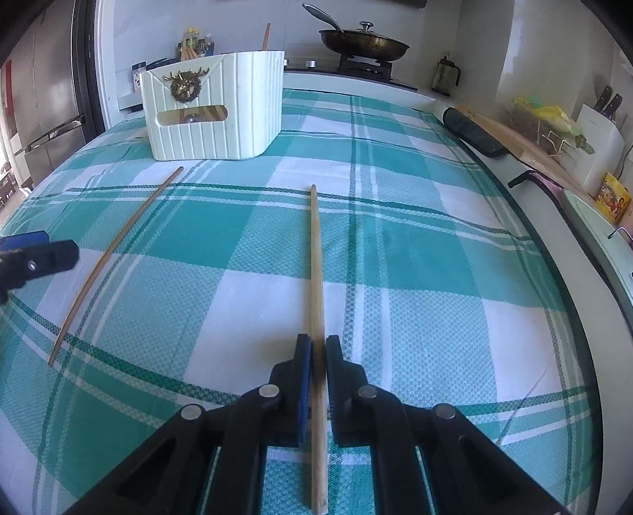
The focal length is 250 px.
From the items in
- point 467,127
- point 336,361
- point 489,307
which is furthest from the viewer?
point 467,127

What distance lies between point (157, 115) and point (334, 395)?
0.322 m

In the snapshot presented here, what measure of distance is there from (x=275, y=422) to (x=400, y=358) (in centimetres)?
8.6

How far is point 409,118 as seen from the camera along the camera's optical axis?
19.39 inches

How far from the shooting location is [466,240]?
0.651 feet

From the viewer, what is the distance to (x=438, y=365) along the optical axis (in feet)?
0.395

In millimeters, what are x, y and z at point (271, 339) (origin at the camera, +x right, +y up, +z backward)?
(-24, -43, -126)

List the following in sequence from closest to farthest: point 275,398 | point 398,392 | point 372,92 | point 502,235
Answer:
point 275,398, point 398,392, point 502,235, point 372,92

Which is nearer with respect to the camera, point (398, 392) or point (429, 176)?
point (398, 392)

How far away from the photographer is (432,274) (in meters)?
0.166

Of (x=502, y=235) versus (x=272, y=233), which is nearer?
(x=272, y=233)

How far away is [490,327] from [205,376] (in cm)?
17.9

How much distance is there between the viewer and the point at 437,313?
0.473ft

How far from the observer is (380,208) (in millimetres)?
215

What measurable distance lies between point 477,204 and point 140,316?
336mm

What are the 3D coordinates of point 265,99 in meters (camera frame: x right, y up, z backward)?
(-0.055, 0.173, -0.232)

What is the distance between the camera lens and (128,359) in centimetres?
10.3

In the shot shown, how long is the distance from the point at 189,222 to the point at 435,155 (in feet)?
1.141

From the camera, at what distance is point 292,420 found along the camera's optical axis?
0.195 feet

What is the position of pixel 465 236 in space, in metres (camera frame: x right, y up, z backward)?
(0.136, 0.021, -0.201)

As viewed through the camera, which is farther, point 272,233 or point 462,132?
point 462,132

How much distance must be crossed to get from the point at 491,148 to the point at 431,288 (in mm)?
305

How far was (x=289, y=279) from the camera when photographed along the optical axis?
154 mm
